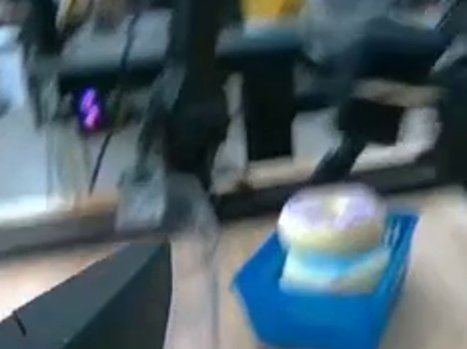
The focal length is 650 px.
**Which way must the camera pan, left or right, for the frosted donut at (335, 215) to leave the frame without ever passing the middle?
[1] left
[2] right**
[1] left

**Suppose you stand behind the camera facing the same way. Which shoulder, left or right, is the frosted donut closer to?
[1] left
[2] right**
[2] right

